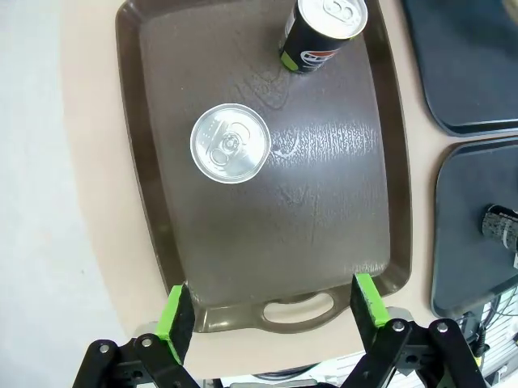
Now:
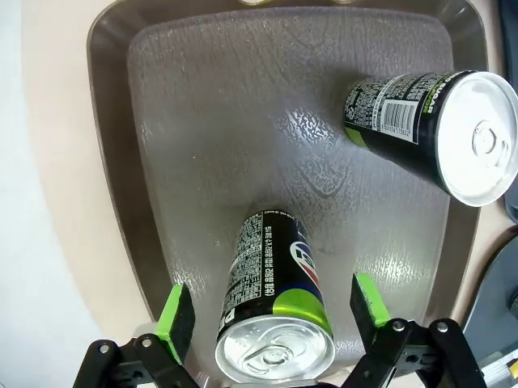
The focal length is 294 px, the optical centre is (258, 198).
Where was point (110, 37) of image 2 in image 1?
[130, 16]
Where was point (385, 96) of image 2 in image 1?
[289, 18]
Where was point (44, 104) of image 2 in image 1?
[77, 66]
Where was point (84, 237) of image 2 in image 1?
[96, 163]
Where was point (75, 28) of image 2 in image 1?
[104, 16]
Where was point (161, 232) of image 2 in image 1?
[157, 147]
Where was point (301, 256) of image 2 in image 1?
hidden
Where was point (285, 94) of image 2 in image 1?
[240, 45]
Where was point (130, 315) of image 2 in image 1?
[126, 238]
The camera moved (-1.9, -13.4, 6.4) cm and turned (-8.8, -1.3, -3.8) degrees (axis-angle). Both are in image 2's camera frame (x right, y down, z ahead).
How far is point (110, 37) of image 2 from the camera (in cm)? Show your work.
Same point in image 1: (130, 16)
Lens distortion: too large to triangulate
Depth ≈ 16.0 cm
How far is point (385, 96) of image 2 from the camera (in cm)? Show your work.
Same point in image 1: (289, 18)
Lens distortion: too large to triangulate
Depth ≈ 12.7 cm
